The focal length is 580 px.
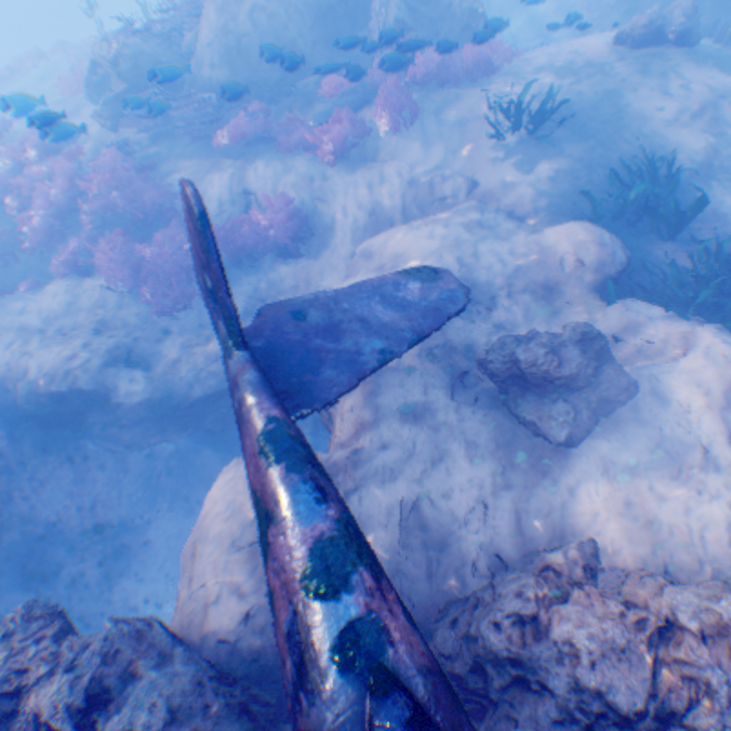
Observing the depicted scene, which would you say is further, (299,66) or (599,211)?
(299,66)

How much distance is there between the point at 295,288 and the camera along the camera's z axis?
12597mm

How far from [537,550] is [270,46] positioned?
11.0 metres

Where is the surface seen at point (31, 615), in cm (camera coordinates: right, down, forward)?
(-284, 211, 543)

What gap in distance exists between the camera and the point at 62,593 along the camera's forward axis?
13.2 metres

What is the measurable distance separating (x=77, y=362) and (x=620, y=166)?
10918 mm

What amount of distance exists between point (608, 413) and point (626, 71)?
965 cm

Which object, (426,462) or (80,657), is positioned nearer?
(80,657)

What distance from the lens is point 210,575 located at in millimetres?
5723

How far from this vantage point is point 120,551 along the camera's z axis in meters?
14.7

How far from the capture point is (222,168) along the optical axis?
14.1 meters

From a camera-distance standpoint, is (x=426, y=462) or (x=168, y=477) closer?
(x=426, y=462)

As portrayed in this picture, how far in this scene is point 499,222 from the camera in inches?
412

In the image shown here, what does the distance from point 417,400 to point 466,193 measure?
617cm

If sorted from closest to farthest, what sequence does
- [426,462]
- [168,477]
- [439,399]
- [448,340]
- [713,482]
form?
[713,482] < [426,462] < [439,399] < [448,340] < [168,477]

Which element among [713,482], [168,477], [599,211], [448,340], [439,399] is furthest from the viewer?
[168,477]

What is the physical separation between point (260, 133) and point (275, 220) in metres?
2.99

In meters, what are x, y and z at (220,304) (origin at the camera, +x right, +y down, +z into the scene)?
(-1.38, -0.62, 5.74)

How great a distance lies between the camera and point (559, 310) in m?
8.65

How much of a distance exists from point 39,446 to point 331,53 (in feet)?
41.5

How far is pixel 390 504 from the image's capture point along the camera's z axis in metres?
5.90

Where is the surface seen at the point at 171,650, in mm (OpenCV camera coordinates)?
(-1521, 2239, 4992)

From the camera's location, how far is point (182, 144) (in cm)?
1499
